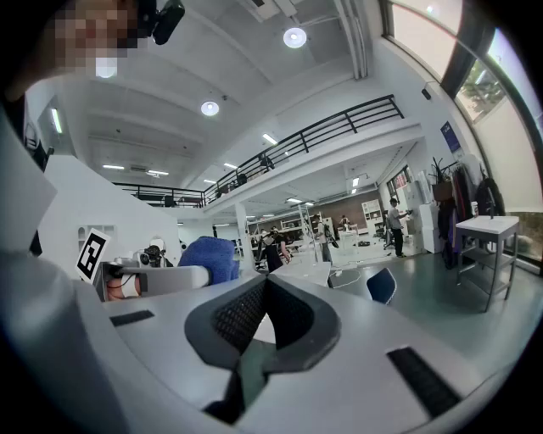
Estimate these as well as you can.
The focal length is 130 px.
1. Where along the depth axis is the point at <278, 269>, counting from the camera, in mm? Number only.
1524
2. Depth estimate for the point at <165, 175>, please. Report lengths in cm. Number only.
659.6
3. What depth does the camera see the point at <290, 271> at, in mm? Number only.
1350
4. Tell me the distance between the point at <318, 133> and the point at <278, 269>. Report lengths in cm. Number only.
336.9
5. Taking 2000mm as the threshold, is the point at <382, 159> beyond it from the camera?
yes
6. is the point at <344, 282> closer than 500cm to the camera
yes
